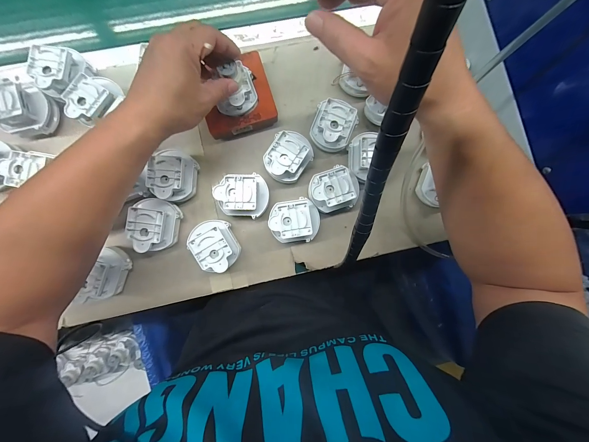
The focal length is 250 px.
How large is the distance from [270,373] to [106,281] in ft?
0.837

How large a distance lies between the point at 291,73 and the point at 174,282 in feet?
1.193

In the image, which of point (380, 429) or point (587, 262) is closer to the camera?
point (380, 429)

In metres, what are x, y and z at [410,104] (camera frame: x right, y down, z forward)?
(0.057, -0.057, 0.124)

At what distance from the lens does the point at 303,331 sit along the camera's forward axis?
0.293 m

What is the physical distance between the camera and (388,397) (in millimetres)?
190

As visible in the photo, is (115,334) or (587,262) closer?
(115,334)

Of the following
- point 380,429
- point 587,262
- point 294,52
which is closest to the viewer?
point 380,429

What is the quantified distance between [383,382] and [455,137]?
198 mm

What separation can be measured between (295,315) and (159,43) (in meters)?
0.312

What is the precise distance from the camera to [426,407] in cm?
18.0

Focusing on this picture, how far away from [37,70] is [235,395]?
0.455 metres

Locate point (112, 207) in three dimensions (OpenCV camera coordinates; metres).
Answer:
(-0.183, -0.014, 0.255)

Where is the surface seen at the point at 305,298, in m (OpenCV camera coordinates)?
(0.015, 0.101, 0.331)

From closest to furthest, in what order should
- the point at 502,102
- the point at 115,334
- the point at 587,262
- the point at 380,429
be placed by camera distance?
the point at 380,429 → the point at 502,102 → the point at 115,334 → the point at 587,262

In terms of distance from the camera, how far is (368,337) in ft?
0.826

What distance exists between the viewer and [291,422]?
187mm

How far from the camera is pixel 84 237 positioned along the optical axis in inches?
9.67

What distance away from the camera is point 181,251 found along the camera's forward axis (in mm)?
374

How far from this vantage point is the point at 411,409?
179mm

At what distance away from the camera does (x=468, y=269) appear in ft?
0.956

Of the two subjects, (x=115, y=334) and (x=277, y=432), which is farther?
(x=115, y=334)

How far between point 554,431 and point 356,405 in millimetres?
117
